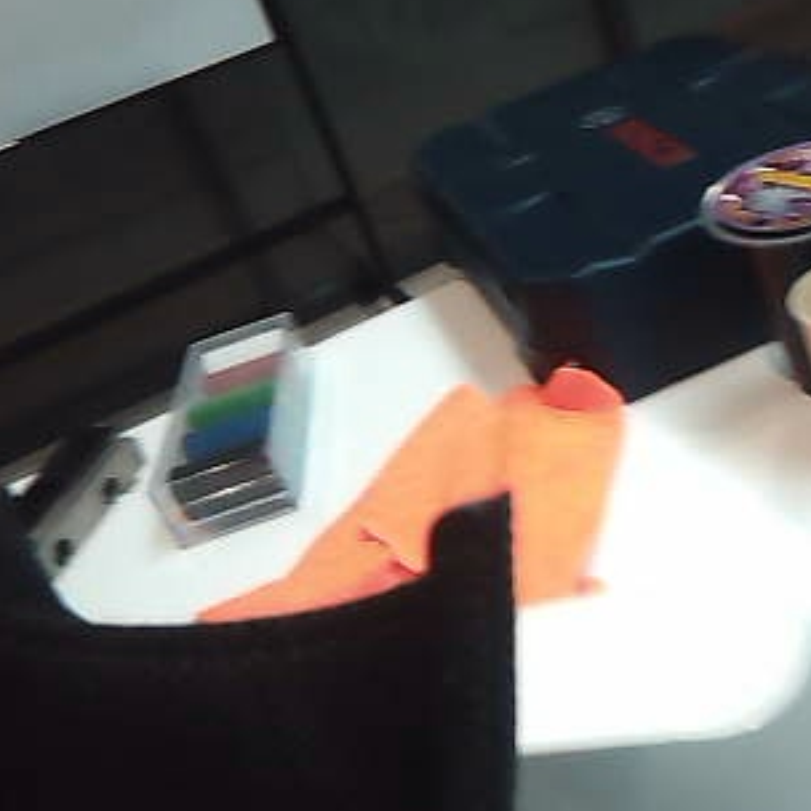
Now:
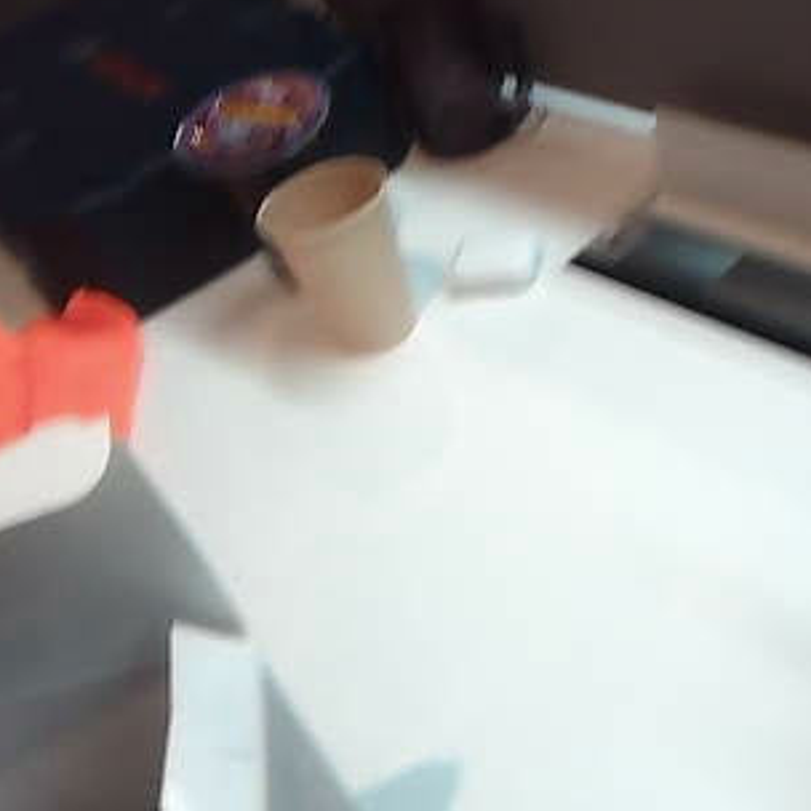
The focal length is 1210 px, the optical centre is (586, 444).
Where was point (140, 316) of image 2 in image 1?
[627, 399]
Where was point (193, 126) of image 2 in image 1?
[722, 194]
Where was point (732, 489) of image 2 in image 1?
out of view
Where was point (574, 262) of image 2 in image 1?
out of view
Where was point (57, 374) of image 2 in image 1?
[532, 450]
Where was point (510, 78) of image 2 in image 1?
out of view
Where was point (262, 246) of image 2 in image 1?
[780, 337]
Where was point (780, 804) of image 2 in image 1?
out of view
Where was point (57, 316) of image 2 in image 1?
[539, 387]
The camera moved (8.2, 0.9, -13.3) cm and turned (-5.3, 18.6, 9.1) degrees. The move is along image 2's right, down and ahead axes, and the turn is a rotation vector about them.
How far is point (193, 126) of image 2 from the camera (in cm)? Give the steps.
Same point in image 1: (722, 194)
Lens distortion: small
With the camera's turn undone = (722, 194) rotated by (5.3, -18.6, -9.1) degrees = (271, 80)
Shift in x = 271 − 193 = 78 px
Pixels from centre = 271 − 586 = -315 px
Depth = (focal length × move right − pixels from centre × move ahead) ÷ shift = (1210 × 8.2 − (-315) × (-13.3)) ÷ 78 = (9922 − 4189.5) ÷ 78 = 5732.5 ÷ 78 = 73.5 cm
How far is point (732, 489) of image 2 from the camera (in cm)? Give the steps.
Same point in image 1: out of view, so can't triangulate
Depth ≈ 58.3 cm
